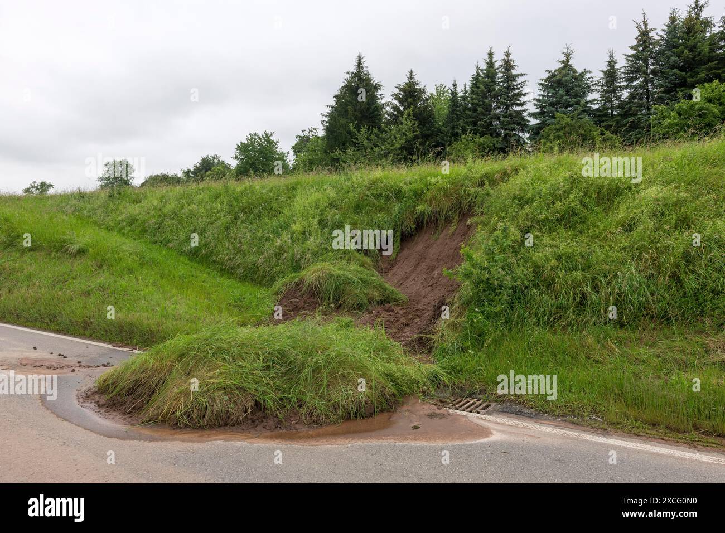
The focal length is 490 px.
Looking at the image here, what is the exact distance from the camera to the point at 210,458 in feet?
16.5

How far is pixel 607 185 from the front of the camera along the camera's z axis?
9.98 meters

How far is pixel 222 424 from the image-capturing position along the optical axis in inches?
235

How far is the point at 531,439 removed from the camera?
554 cm

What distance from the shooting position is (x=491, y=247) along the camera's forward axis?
358 inches

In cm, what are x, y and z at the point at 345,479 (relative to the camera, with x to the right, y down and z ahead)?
(-16, 198, 459)

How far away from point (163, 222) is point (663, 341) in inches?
709

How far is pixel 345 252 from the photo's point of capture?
13820 millimetres

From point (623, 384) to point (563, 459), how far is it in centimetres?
202

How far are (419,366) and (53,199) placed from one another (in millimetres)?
24884

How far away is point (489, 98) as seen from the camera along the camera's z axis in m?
37.9

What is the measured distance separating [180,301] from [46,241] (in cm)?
813

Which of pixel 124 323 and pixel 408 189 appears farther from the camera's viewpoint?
pixel 408 189

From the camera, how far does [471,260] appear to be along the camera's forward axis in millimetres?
8961

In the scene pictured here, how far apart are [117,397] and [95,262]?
10.3m

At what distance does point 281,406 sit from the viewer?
6.28 meters

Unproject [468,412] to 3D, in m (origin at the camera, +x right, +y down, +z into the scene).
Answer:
(1.41, 1.94, 6.54)

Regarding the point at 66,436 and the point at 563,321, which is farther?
the point at 563,321

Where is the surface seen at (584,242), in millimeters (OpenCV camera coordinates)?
(4013, -428, 8914)

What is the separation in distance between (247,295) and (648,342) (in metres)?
9.85

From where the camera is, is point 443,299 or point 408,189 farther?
point 408,189
